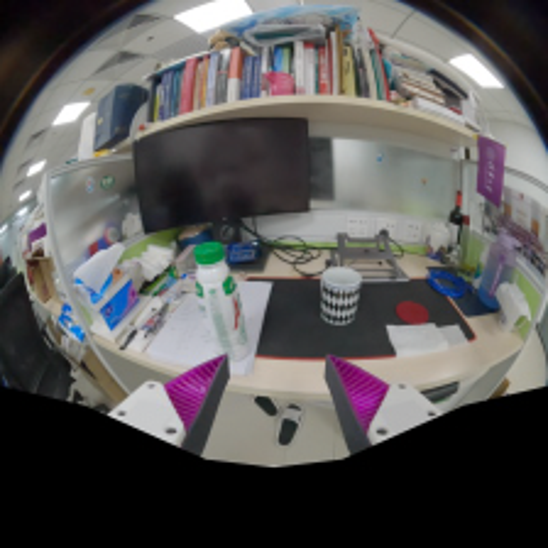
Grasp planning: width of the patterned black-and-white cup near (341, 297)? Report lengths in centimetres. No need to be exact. Something like 7 centimetres.
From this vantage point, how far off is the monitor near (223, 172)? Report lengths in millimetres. That's 583 millimetres.
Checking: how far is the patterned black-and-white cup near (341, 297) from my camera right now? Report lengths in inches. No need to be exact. 15 inches or so.
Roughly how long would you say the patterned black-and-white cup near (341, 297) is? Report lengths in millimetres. Around 116 millimetres, longest side.
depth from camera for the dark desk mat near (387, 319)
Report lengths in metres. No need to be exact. 0.41 metres from the camera.
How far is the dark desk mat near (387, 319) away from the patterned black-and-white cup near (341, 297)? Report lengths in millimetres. It comes to 136 millimetres.
